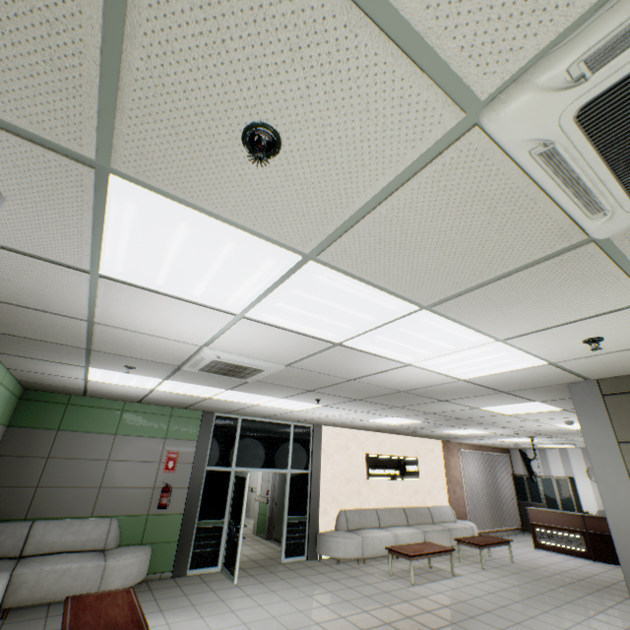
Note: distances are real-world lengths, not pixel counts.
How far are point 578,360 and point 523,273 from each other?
207cm

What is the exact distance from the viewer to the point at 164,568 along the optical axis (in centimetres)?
644

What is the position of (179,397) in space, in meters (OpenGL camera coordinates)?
(-2.64, -1.61, -6.15)

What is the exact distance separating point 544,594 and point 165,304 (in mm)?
9341

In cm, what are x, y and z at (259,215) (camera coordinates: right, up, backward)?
(-26, 47, -148)

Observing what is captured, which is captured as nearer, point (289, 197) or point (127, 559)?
point (289, 197)

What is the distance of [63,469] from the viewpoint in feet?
19.9

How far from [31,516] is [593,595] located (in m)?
11.2

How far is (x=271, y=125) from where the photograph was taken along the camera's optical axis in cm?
108

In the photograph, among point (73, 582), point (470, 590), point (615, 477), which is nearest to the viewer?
point (615, 477)

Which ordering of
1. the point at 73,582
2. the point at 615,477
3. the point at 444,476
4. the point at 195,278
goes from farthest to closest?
the point at 444,476 → the point at 73,582 → the point at 615,477 → the point at 195,278

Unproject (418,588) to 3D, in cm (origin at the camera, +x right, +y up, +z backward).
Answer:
(216, -567, -654)

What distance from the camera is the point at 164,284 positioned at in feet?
6.98

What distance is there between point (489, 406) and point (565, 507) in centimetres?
1126

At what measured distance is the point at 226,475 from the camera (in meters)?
7.70

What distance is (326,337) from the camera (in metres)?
2.87

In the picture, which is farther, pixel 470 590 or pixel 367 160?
pixel 470 590

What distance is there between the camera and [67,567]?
505cm

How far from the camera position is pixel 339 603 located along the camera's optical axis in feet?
18.4

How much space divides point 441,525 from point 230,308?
1143 centimetres

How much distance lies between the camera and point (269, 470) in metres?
8.30

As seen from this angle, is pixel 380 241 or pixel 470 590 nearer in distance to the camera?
pixel 380 241

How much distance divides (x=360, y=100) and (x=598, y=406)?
14.4 feet
